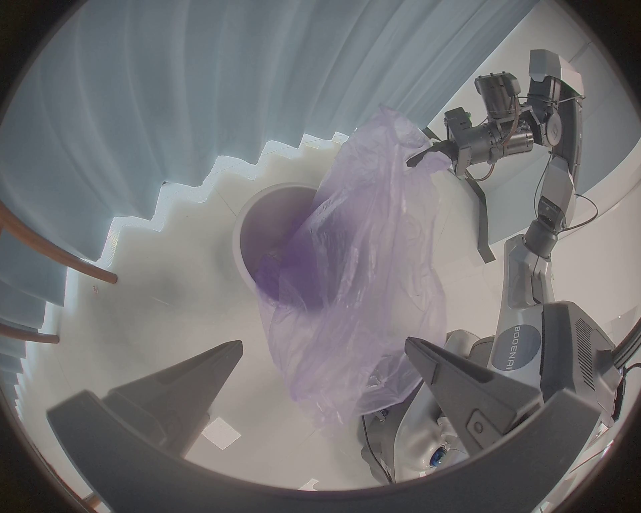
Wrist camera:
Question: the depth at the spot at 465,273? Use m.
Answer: From the viewpoint of this photo, the spot at 465,273 is 0.835 metres away.

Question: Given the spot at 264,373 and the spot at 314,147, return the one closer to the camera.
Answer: In the depth comparison of the spot at 264,373 and the spot at 314,147, the closer one is the spot at 264,373.

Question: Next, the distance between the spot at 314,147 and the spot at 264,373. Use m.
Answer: The vector from the spot at 314,147 to the spot at 264,373 has a length of 0.883 metres.

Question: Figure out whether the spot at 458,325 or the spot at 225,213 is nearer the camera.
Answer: The nearer to the camera, of the spot at 225,213 and the spot at 458,325, is the spot at 225,213.

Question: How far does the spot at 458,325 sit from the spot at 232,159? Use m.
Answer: The distance separating the spot at 232,159 and the spot at 458,325 is roughly 1.219 metres.

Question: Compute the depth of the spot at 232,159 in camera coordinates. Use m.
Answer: The spot at 232,159 is at a depth of 0.549 metres.

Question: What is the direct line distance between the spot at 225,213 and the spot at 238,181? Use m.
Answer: Between the spot at 225,213 and the spot at 238,181, the distance is 0.136 metres.

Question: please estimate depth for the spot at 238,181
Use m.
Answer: Along the camera's viewing axis, the spot at 238,181 is 0.525 metres out.

